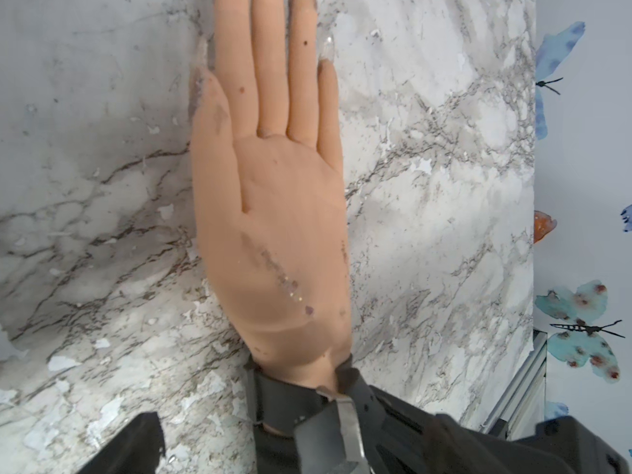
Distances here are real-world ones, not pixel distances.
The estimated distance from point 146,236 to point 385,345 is 8 inches.
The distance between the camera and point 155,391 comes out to 5 inches.
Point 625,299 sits 21 inches from the camera.
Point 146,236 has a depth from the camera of 5 inches.
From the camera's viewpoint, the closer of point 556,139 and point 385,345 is point 385,345.
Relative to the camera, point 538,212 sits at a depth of 22 inches.
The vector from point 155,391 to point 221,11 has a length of 6 inches.
